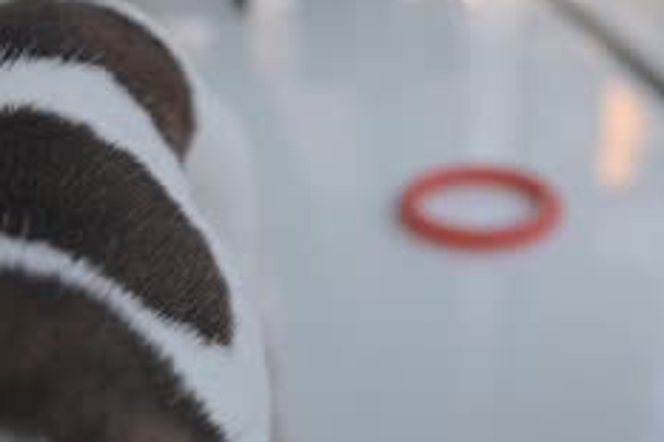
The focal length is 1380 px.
Based on the photo, the length of the red ring toy seen at (480, 181) is estimated at 0.17 metres.
The camera sees the red ring toy seen at (480, 181) at a depth of 1.61 metres.
